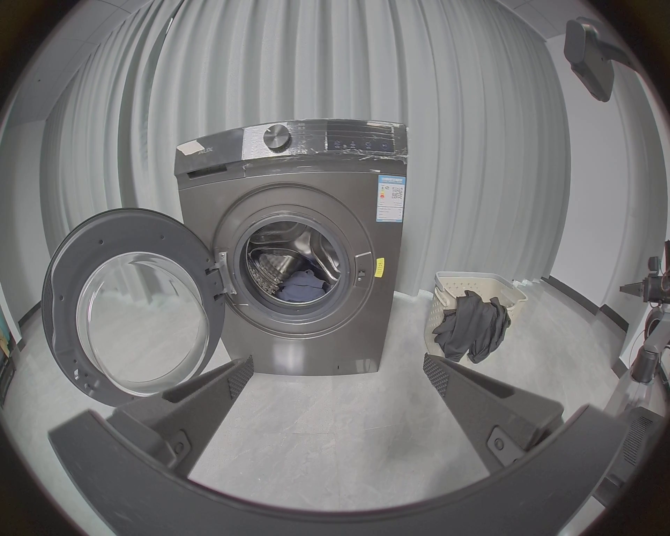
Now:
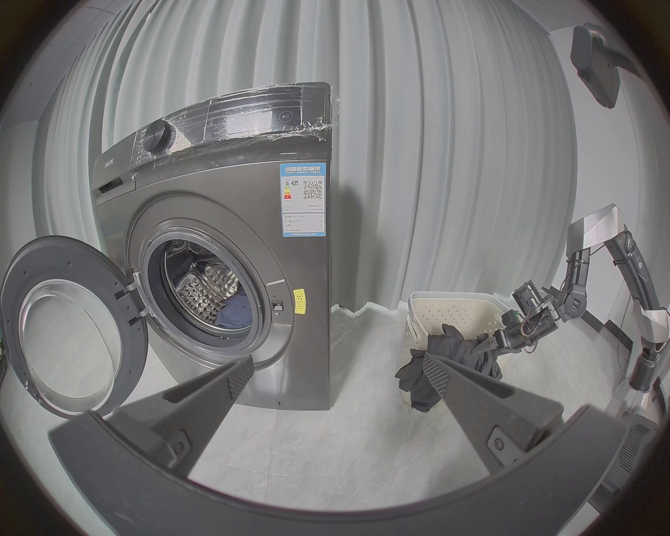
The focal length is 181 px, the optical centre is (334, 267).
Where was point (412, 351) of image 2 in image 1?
[445, 311]
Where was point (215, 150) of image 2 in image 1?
[333, 159]
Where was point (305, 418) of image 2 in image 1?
[357, 381]
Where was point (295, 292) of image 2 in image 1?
[378, 260]
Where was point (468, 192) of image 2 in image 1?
[475, 193]
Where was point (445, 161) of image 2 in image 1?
[456, 168]
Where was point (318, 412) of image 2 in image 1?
[368, 375]
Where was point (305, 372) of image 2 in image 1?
[369, 331]
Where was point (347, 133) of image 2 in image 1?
hidden
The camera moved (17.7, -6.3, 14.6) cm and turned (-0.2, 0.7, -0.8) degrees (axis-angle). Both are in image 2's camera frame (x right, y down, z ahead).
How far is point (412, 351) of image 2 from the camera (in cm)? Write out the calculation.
Match in image 1: (445, 311)
Lens distortion: too large to triangulate
Depth ~ 43.3 cm
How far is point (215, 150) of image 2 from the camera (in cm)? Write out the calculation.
Match in image 1: (333, 159)
Lens distortion: too large to triangulate
Depth ~ 21.4 cm
